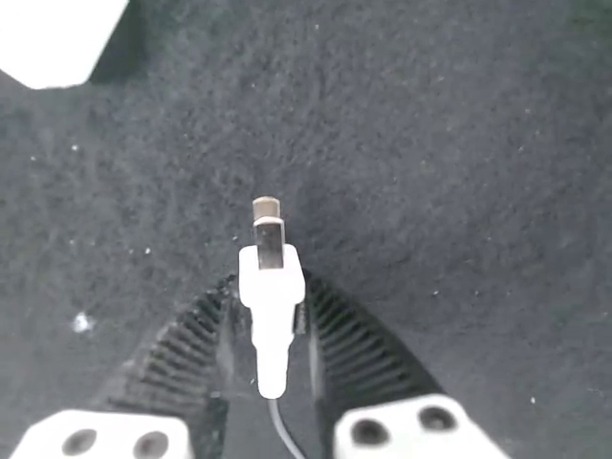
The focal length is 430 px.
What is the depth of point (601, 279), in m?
0.14
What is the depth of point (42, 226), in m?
0.12
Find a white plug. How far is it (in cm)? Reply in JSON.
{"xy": [273, 273], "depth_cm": 11.3}
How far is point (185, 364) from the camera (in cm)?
9.0
